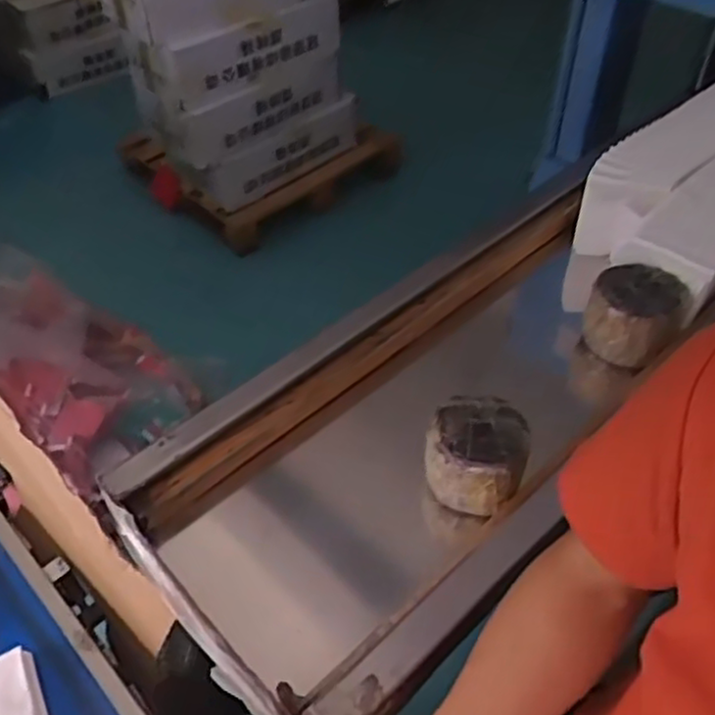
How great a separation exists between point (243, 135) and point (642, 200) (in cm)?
193.5

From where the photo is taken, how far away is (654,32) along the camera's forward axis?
1.280 metres

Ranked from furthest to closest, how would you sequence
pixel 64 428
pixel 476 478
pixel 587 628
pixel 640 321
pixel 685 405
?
1. pixel 64 428
2. pixel 640 321
3. pixel 476 478
4. pixel 587 628
5. pixel 685 405

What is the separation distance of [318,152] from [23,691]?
2528 millimetres

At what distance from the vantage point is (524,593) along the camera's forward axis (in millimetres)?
485

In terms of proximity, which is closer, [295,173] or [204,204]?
[204,204]

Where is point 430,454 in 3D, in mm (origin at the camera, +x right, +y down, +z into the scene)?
(66, 88, 642)

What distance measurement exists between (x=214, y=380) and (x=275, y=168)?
3.277 ft

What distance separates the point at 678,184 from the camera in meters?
0.866

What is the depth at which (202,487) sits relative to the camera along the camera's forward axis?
0.671 m

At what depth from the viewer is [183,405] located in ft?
5.989

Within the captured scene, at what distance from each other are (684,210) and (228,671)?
0.700 m

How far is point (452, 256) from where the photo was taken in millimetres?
873

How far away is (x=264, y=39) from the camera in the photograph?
224.5cm

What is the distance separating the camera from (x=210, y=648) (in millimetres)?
542

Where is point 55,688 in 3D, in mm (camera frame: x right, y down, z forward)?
(-250, 274, 591)

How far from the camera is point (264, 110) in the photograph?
2529 mm

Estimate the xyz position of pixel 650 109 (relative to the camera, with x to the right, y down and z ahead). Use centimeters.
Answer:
(64.4, -54.5, 156.8)

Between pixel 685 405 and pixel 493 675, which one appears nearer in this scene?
pixel 685 405

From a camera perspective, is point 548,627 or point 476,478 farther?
point 476,478

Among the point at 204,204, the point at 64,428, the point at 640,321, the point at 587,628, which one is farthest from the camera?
the point at 204,204

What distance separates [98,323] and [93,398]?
1.072 ft

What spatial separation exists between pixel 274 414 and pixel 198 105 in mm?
1897
